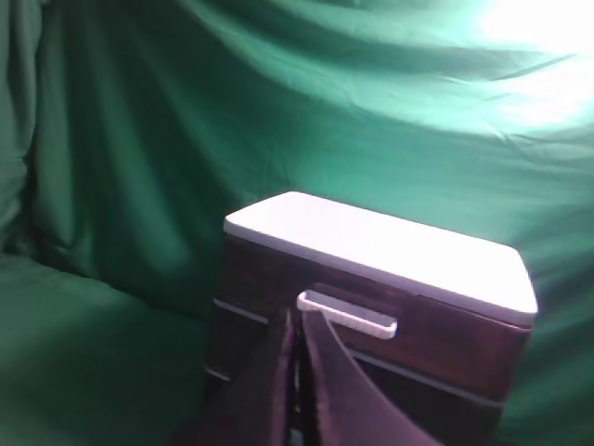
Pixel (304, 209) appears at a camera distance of 63 centimetres.
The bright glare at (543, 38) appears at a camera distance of 58 centimetres.
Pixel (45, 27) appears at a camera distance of 83 centimetres.
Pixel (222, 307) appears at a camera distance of 54 centimetres.
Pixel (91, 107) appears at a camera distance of 84 centimetres.
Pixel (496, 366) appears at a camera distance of 45 centimetres.
